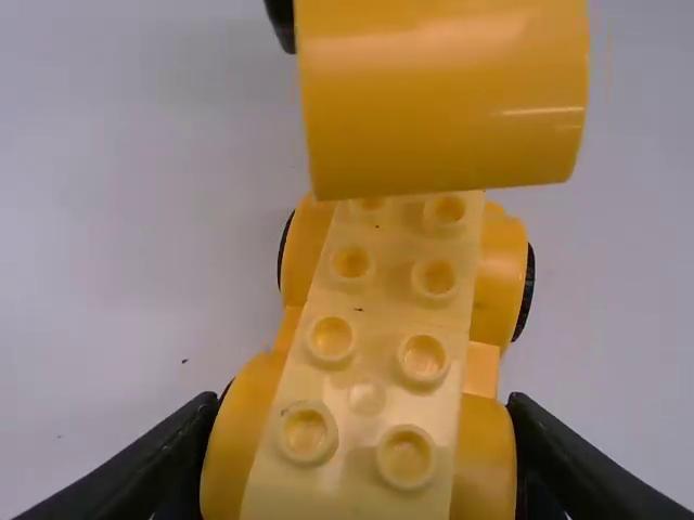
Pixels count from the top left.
[request] you're the gripper. is the yellow block at (x=432, y=94) less than 6.5 inches from your fingertips? Return a boolean.
[reply] true
